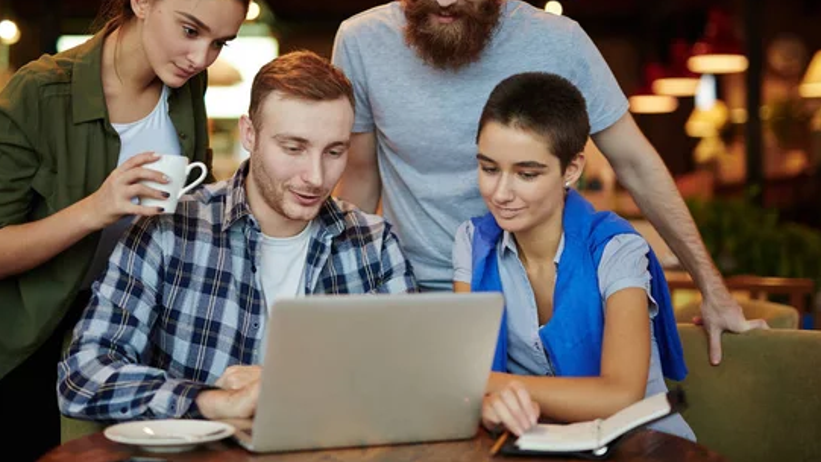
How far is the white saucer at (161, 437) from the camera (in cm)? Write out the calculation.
Edge pixels: (103, 433), (234, 433)
Physical span ≈ 19.2 cm
Span in pixels = 234 - 103 = 131 px
Focal length ≈ 1170 px
Distance = focal length * physical span / span in pixels = 1170 * 19.2 / 131 = 171.5 cm
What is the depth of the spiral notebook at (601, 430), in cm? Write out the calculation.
Edge pixels: (493, 452), (686, 401)
Physical span ≈ 29.6 cm
Span in pixels = sqrt((686 - 493)^2 + (452 - 401)^2) = 200 px
Distance = focal length * physical span / span in pixels = 1170 * 29.6 / 200 = 173.2 cm
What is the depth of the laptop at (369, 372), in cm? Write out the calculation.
Edge pixels: (239, 442), (501, 297)
Physical span ≈ 42.7 cm
Span in pixels = sqrt((501 - 239)^2 + (442 - 297)^2) = 299 px
Distance = focal length * physical span / span in pixels = 1170 * 42.7 / 299 = 167.1 cm
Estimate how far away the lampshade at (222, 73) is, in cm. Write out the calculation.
Edge pixels: (207, 75), (241, 75)
Physical span ≈ 20.7 cm
Span in pixels = 241 - 207 = 34 px
Distance = focal length * physical span / span in pixels = 1170 * 20.7 / 34 = 712.3 cm
